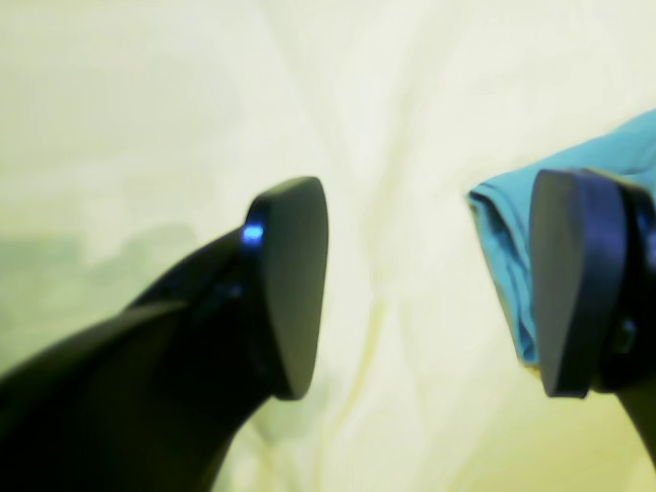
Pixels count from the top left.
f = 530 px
Input: please estimate depth for point (236,210)
Report lengths in cm. No need to be exact.
Output: That's 27 cm.
Input: Which lies at the greater depth: point (107,436) or point (540,485)?
Output: That's point (540,485).
Input: Work out how far point (594,96) is from the camera's viewpoint. Report lengths in cm. No need to be exact.
Output: Point (594,96) sits about 32 cm away.
Input: Depth check: is point (622,193) in front of point (169,148) from the camera's point of view?
Output: yes
Input: depth from camera for point (132,161)
Report lengths in cm. No need to be exact.
Output: Point (132,161) sits about 28 cm away.
